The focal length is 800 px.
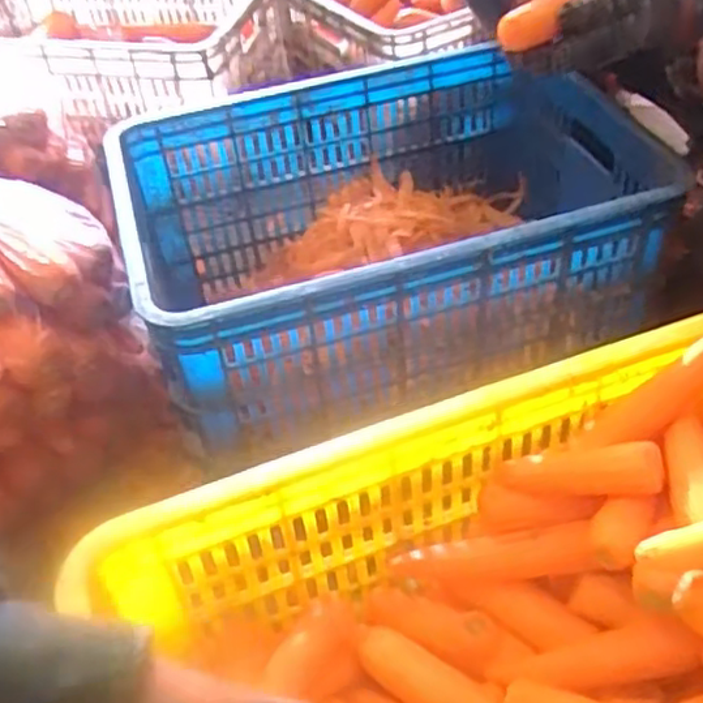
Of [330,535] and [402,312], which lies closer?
[330,535]

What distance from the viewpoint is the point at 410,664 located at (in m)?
0.594

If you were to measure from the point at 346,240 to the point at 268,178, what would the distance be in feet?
0.460

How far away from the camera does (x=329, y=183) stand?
40.94 inches

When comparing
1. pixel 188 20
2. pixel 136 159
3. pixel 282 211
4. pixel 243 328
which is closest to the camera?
pixel 243 328

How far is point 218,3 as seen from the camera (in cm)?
149.3

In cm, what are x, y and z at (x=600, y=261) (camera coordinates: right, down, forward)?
(24.5, -8.9, 77.9)

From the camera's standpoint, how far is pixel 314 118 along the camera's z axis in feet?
3.167

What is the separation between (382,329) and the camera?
2.444 feet

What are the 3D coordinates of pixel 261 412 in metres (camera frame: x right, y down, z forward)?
(-0.087, 0.059, 0.773)

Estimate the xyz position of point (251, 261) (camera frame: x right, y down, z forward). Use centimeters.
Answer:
(-13.7, -12.3, 108.2)

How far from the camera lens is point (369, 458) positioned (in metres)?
0.551

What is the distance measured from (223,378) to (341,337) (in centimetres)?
11.3

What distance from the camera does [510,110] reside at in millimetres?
1047

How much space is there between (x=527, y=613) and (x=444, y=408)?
0.169 meters

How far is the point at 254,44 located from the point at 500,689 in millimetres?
1041

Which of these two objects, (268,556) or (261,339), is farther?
(261,339)

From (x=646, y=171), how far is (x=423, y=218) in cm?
25.8

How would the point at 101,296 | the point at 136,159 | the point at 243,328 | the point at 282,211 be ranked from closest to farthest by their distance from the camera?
the point at 243,328 < the point at 101,296 < the point at 136,159 < the point at 282,211

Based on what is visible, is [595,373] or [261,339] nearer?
[595,373]

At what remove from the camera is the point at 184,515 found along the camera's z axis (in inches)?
20.43

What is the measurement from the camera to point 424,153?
1.052 m

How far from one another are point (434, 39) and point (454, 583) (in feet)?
2.556
